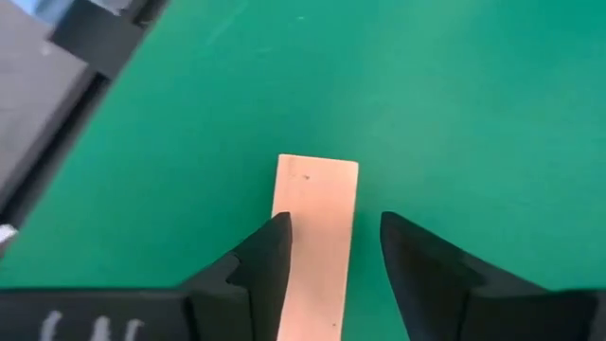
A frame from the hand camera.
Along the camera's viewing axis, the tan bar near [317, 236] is 0.103 meters out.
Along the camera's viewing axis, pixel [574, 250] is 0.120 meters out.
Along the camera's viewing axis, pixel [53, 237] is 0.121 meters out.
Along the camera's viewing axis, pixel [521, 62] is 0.127 meters out.
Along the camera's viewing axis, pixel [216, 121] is 0.126 meters out.
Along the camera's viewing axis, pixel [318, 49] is 0.128 meters out.
